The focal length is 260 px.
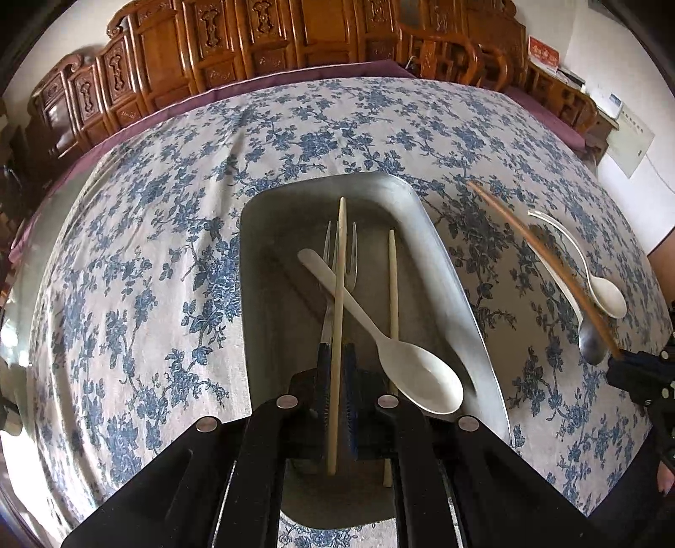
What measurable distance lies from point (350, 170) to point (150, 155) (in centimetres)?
35.4

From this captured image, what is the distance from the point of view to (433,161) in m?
0.270

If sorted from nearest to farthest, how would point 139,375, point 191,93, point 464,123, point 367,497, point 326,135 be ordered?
point 367,497 < point 139,375 < point 326,135 < point 464,123 < point 191,93

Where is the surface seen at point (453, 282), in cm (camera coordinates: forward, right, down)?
(14.2, 6.8, -0.3)

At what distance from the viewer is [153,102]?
708 mm

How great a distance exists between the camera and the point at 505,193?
24.9 centimetres

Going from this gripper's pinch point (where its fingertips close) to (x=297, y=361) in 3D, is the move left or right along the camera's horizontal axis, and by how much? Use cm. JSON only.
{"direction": "left", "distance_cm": 2.6}

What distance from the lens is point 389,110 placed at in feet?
1.104

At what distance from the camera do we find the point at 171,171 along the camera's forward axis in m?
0.282

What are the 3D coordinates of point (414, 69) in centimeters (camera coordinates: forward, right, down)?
(72.9, 30.7, -86.7)

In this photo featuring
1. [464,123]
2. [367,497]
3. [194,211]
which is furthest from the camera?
[464,123]

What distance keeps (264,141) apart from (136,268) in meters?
0.224

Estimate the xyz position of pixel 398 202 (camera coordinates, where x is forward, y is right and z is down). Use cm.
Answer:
(18.8, 4.7, -6.4)

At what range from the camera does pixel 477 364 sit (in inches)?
4.94

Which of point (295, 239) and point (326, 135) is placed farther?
point (326, 135)

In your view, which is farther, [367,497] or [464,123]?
[464,123]

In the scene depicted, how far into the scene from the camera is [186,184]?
26.3 centimetres

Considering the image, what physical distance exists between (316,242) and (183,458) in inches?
6.96

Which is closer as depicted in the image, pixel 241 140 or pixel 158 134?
pixel 241 140

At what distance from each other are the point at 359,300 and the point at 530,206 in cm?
25.0

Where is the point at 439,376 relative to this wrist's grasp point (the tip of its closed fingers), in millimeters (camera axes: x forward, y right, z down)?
(9, 61, 19)

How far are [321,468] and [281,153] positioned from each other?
0.317 metres

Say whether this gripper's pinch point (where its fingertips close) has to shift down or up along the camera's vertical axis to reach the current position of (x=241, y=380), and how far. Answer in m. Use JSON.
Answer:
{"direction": "down", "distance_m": 0.030}

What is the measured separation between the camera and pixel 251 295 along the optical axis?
15.1 centimetres

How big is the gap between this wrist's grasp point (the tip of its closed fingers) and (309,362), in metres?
0.044

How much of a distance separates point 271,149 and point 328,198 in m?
0.162

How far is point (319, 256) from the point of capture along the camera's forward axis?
0.650ft
